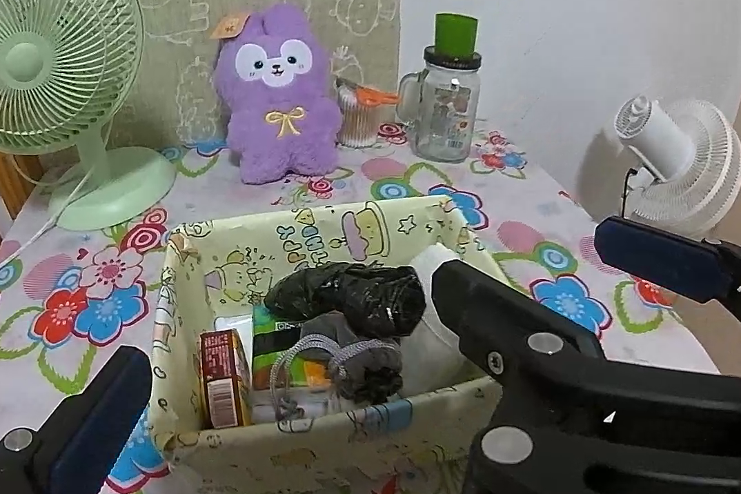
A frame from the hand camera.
**Question:** Image-space vertical direction needed to move the purple plush onto the black crumpled bag @ [354, 292]: up or down?
**Answer:** down

**Question:** What displacement of the purple plush @ [279, 99], in camera-frame left/right, up/down and forward/back, would make it coincide with the grey drawstring pouch @ [361, 361]? (Unit: centimetres)
**Answer:** right: 7, down: 22, back: 23

**Question:** The red carton @ [223, 375] is fixed in place; which horizontal direction should the grey drawstring pouch be shifted to reach it?
**Answer:** left

**Question:** Direction check: does moving the pale yellow cartoon-print fabric basket @ [320, 223] to the green lid mean going left or right in the image?
**Answer:** right

**Question:** Is the purple plush narrow enough for a 6 centimeters grip? Reply YES or NO.
**Answer:** NO

